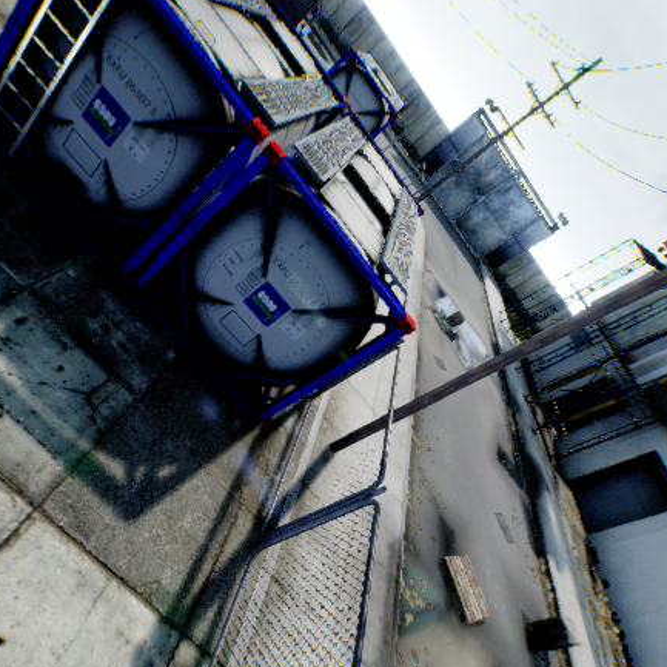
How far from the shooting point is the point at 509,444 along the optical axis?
68.1ft

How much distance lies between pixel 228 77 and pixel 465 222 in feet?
132

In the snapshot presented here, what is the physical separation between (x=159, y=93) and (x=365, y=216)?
3425mm

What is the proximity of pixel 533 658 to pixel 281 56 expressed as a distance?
48.4 feet

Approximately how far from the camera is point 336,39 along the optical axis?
131 feet

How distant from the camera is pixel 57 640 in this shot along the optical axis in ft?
12.9

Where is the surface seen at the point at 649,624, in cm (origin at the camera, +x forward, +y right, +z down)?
(1742, 1091, 1021)

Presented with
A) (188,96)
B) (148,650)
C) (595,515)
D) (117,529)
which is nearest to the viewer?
(148,650)

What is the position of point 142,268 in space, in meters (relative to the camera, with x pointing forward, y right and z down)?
(7.69, -3.05, -1.01)

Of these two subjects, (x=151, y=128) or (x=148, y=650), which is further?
(x=151, y=128)

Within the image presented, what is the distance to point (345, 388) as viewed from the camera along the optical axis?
36.6 feet

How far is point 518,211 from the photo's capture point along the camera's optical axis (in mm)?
43137

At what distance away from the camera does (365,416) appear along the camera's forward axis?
36.8 ft

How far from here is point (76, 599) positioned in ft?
13.9

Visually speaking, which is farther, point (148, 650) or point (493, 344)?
point (493, 344)

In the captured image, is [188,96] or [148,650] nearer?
[148,650]

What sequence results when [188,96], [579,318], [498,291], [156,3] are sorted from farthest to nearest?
[498,291], [579,318], [188,96], [156,3]

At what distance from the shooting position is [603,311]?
7355mm

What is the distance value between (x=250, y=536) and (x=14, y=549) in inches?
121

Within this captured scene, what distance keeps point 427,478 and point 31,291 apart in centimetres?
1008

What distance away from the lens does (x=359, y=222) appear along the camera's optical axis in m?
7.53

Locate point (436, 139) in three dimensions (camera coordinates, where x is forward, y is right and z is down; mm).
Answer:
(41876, 7941, -15190)

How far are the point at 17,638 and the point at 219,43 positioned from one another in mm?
7007
